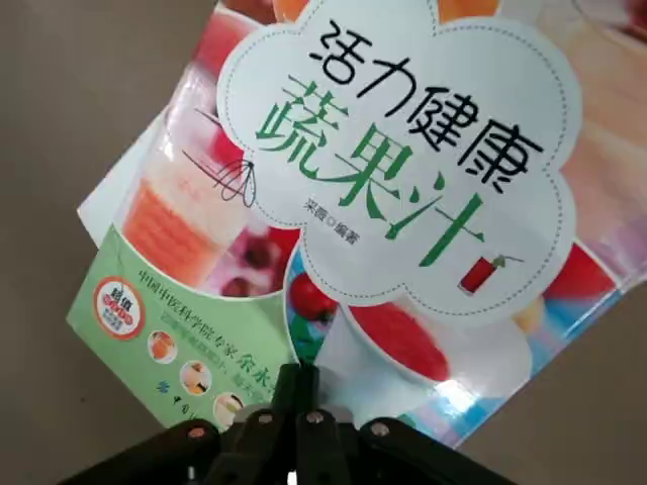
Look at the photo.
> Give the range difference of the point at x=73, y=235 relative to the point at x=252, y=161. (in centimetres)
About 10.9 cm.
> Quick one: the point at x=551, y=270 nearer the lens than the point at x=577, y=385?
Yes.
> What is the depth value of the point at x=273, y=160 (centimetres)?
About 15.1 cm.
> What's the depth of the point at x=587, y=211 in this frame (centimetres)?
About 12.0 cm.
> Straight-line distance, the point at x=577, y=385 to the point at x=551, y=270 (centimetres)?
About 8.2 cm.
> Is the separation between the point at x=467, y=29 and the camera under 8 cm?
No.
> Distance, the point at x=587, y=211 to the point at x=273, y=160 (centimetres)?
About 10.8 cm.
